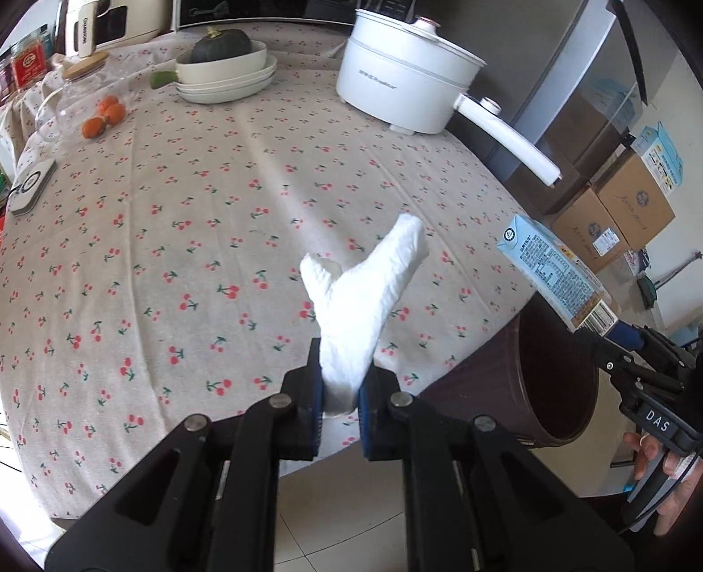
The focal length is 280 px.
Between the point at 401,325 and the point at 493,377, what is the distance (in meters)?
0.195

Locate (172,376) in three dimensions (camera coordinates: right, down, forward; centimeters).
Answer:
(-12.6, 6.6, 15.7)

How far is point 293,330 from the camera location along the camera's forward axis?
0.203 meters

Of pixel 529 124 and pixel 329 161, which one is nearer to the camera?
pixel 329 161

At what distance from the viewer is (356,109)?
0.395 metres

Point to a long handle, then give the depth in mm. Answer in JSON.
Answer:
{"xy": [509, 140], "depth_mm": 336}

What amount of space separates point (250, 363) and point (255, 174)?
0.659 feet

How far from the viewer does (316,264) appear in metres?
0.113

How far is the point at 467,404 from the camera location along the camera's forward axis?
0.372 m

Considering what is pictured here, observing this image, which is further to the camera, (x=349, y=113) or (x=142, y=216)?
(x=349, y=113)

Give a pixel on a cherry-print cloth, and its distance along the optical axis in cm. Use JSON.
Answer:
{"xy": [173, 230], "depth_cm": 20.9}

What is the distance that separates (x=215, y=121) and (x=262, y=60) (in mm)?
127

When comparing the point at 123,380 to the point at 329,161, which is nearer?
the point at 123,380

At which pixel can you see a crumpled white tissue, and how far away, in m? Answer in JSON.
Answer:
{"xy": [367, 295], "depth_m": 0.105}

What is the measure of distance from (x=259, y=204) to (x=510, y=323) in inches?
12.71

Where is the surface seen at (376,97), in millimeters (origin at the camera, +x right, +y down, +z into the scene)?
(41, -284, 344)

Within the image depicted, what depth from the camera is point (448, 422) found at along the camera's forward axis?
7.4cm

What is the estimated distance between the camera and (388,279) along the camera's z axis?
0.107 meters

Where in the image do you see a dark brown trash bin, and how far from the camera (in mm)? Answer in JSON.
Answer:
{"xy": [548, 377], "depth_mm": 417}

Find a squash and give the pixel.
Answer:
(221, 46)

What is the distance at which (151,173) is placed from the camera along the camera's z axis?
229 mm

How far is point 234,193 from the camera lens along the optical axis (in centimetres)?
24.8
